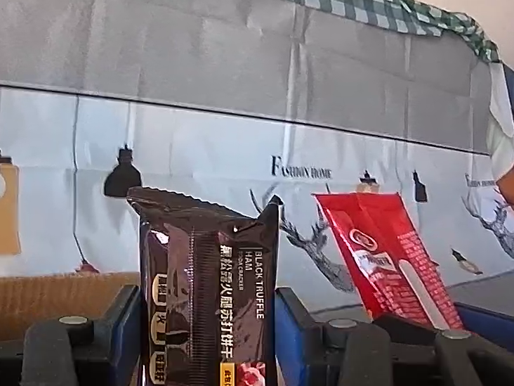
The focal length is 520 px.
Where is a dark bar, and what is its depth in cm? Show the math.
Position in the image: (206, 322)
Edges: (145, 316), (272, 317)
Size in the image = √((272 − 145)² + (317 − 316)²) = 127 px
Actual size ≈ 3.3 cm
Distance from the camera = focal length × actual size ÷ size in the image = 520 × 3.3 ÷ 127 = 13.5 cm
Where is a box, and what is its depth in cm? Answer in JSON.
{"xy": [2, 301], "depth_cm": 32.0}
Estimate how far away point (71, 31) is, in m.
0.589
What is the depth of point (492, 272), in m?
0.953
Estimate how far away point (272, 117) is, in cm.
77.7
